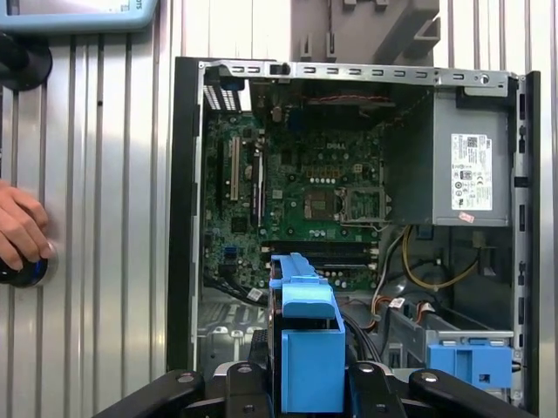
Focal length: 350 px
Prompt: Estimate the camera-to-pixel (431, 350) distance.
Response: 13 inches.

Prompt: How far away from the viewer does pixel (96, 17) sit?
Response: 18 inches.

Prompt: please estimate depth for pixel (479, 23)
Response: 20 inches.

